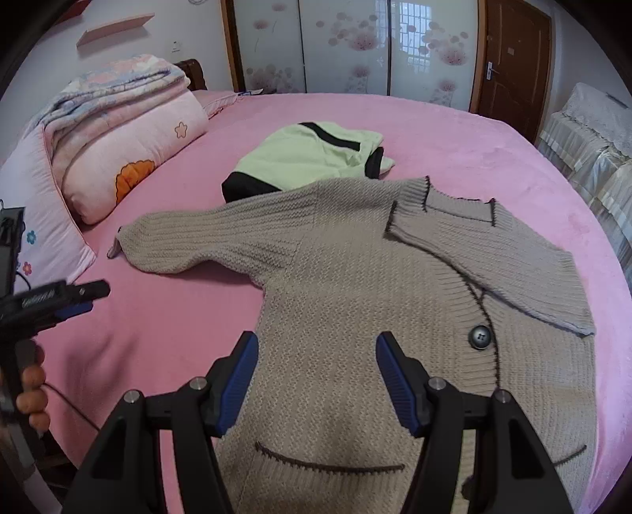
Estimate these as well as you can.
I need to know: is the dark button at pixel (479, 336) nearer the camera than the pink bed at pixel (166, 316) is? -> yep
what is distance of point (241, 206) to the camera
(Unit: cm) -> around 36.9 cm
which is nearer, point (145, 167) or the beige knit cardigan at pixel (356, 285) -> the beige knit cardigan at pixel (356, 285)
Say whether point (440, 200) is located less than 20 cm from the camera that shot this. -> nope
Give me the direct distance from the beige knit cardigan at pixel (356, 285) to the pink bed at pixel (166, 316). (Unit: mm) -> around 246 mm
